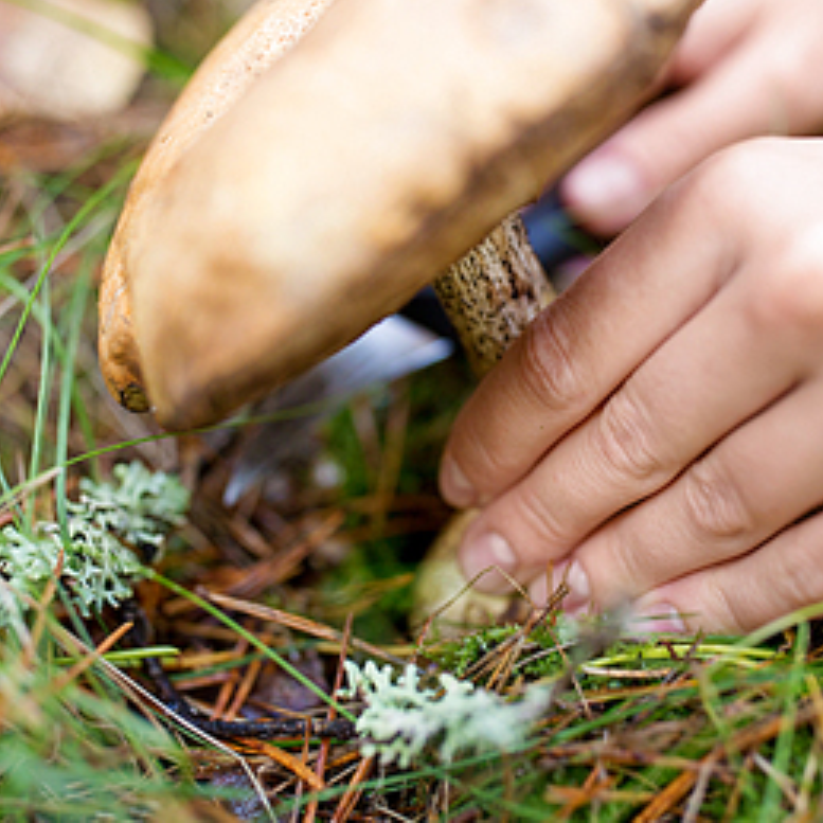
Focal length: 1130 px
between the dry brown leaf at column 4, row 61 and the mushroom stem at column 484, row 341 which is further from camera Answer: The more distant is the dry brown leaf.
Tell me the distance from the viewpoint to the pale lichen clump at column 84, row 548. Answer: Looks like 22 centimeters.
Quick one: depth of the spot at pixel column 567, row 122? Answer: 16 centimeters.
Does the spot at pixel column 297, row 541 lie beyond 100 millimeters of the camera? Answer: Yes
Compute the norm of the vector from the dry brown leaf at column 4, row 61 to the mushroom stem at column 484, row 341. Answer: Roughly 18 centimeters in a straight line.
